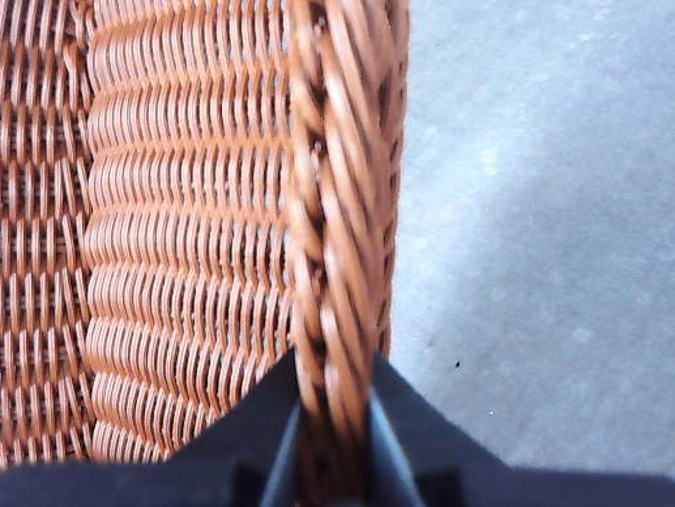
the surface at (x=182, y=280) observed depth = 0.18m
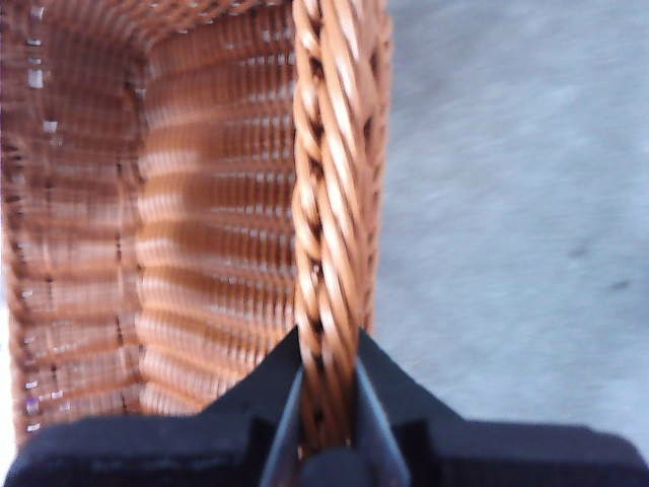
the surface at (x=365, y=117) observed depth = 0.09m
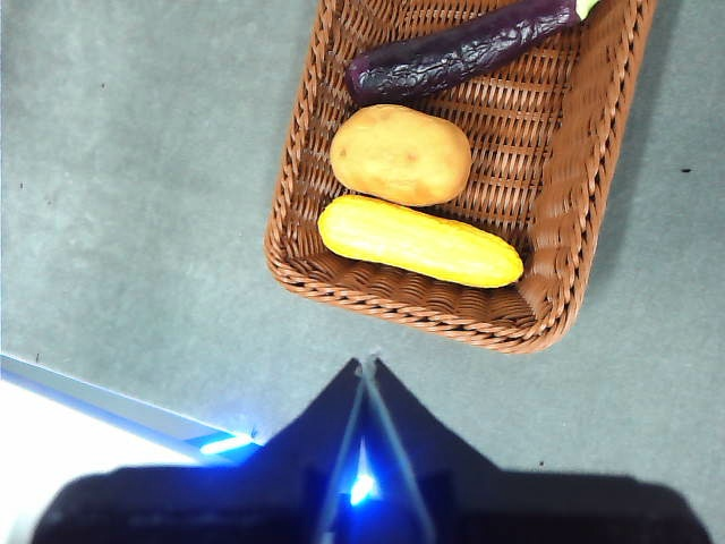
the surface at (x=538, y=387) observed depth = 0.34m
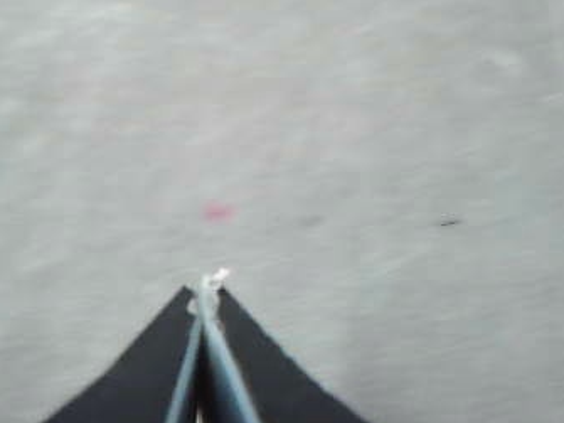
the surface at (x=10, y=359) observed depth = 0.25m
